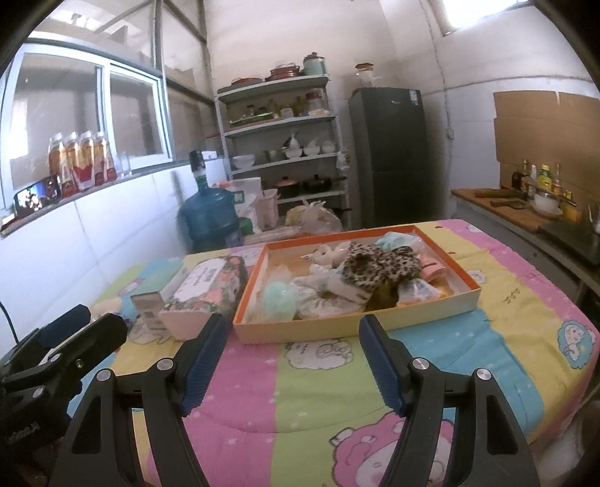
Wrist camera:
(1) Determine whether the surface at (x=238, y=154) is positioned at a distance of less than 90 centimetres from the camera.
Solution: No.
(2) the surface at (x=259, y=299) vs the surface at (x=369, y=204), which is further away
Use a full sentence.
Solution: Comparing how far the surface at (x=259, y=299) and the surface at (x=369, y=204) are from the camera, the farther is the surface at (x=369, y=204).
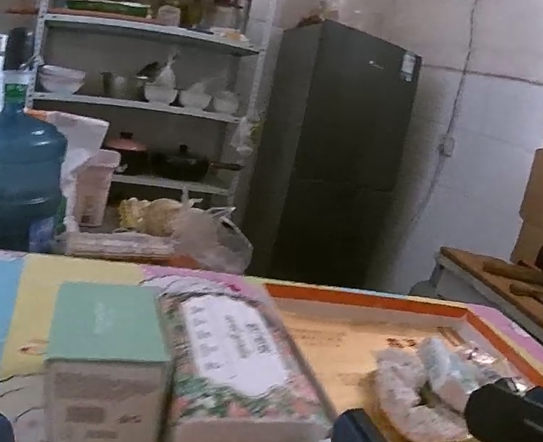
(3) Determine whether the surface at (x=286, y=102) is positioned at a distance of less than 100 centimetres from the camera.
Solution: No.
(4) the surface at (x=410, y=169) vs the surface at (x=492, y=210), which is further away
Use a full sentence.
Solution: Comparing how far the surface at (x=410, y=169) and the surface at (x=492, y=210) are from the camera, the farther is the surface at (x=410, y=169).
